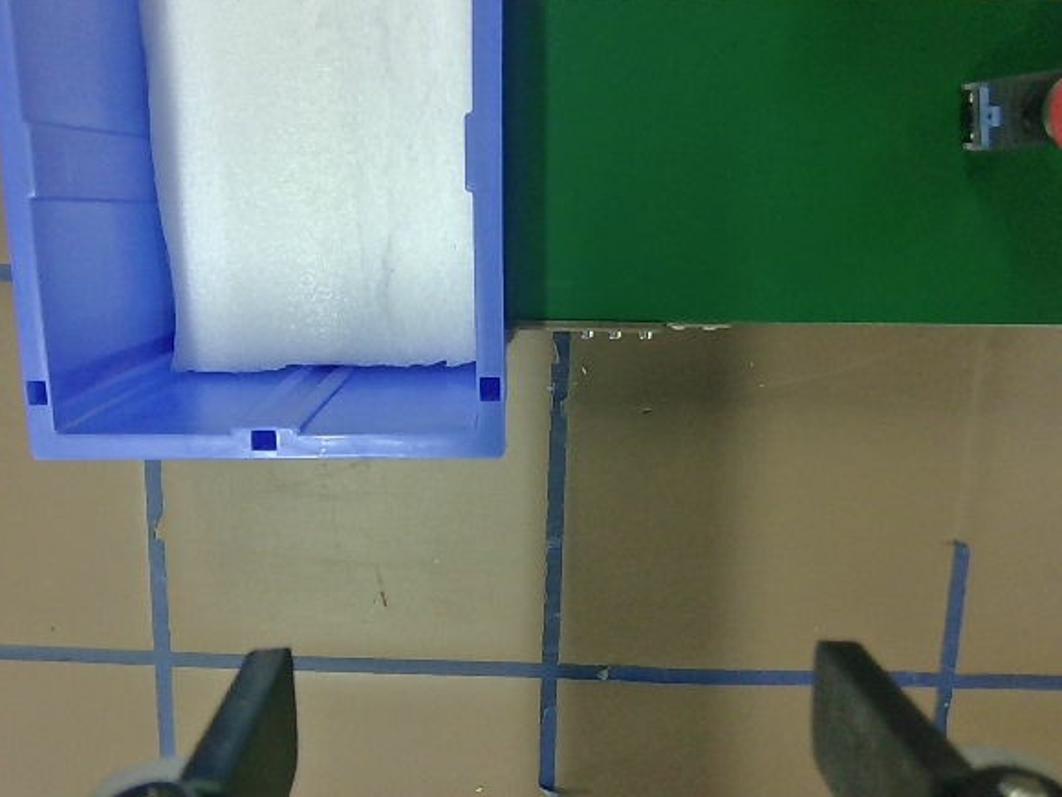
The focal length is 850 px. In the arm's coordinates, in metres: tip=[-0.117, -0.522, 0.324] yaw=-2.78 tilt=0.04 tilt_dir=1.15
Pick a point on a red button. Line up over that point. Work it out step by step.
Red button: pixel (1017, 116)
Where the gripper would land: (521, 380)
Error right in the image: about 0.212 m
Error up in the image: about 0.130 m
Image right, in the arm's axes = (cos(yaw), sin(yaw)) = (cos(-2.78), sin(-2.78)) = (-0.935, -0.354)
Image up, in the arm's axes = (-sin(yaw), cos(yaw)) = (0.354, -0.935)
Move = error right * image right + error up * image up = 0.212 * (-0.935, -0.354) + 0.130 * (0.354, -0.935) = (-0.152, -0.197) m
Goal = tip + move = (-0.117, -0.522) + (-0.152, -0.197) = (-0.269, -0.719) m
Distance to move = sqrt((-0.152)^2 + (-0.197)^2) = 0.249 m
Lined up before moving (within 0.02 m)? 0.249 >= 0.02, so no
